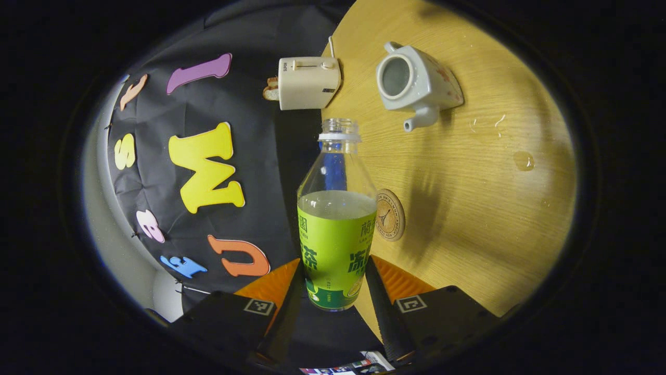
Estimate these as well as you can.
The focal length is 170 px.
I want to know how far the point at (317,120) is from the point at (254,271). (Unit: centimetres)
The actual distance between the point at (317,120) and the point at (254,271) is close to 78.3 centimeters.
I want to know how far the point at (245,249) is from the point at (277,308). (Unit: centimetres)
The actual distance between the point at (245,249) and the point at (277,308) is close to 66.1 centimeters.
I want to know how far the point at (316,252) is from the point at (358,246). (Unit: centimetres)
The actual distance between the point at (316,252) and the point at (358,246) is close to 2.8 centimeters.
